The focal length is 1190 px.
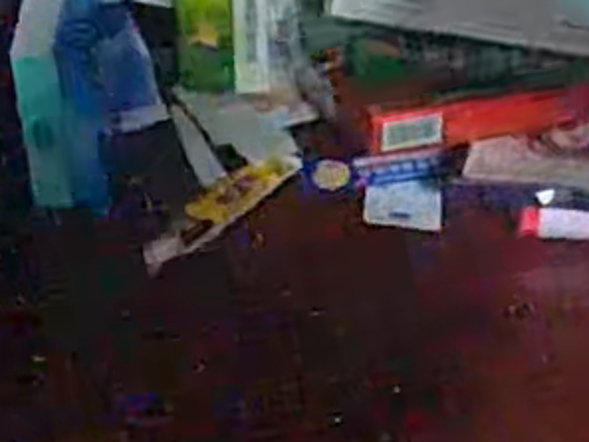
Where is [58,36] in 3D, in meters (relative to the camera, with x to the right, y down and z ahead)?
(-0.121, -0.094, 0.605)

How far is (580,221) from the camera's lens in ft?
1.992

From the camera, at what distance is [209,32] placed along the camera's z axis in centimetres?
66.1

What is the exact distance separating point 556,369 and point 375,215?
0.122 meters

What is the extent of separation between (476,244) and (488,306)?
3.3 centimetres

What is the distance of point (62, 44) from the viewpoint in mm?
606

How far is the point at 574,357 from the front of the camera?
0.628 metres

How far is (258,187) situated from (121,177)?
0.073 m

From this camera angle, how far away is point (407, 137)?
0.621 m

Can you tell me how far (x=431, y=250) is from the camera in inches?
25.15

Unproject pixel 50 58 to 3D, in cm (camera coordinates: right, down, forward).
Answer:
(-12.4, -8.2, 59.9)

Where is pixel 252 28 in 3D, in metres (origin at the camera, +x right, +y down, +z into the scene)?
(-0.024, -0.110, 0.677)

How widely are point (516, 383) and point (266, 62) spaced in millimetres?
226

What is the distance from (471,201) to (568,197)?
0.066 metres

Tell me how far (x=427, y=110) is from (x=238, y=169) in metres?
0.106

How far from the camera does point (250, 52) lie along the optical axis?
0.684 metres

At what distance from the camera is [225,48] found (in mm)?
672

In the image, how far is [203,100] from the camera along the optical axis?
0.702 meters
